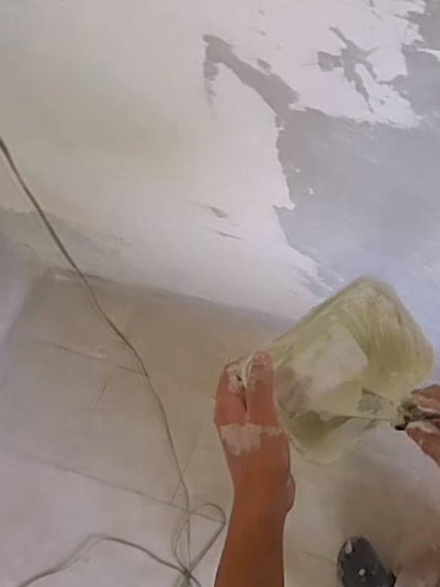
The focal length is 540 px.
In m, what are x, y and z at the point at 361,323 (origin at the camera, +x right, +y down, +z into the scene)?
(0.156, 0.033, 0.555)

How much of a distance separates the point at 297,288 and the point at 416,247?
355 mm

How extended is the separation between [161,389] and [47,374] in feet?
1.029

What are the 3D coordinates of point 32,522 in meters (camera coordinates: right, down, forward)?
(-0.441, 0.581, 1.443)

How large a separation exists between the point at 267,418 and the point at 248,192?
0.528m

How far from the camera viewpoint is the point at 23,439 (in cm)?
159.8

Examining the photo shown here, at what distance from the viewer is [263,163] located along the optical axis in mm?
788

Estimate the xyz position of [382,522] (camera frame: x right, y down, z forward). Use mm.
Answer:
(434, 607, 1313)

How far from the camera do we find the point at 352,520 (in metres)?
1.329

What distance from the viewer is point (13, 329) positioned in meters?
1.644

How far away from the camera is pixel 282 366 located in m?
0.541

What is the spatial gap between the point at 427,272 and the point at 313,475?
0.722 meters

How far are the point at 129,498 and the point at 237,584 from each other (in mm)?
1086

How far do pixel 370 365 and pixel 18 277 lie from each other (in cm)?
125.6

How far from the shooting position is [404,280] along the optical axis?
96.8cm

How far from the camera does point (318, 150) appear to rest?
0.708 metres

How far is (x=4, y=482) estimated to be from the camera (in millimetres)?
1441

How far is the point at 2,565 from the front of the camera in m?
1.449
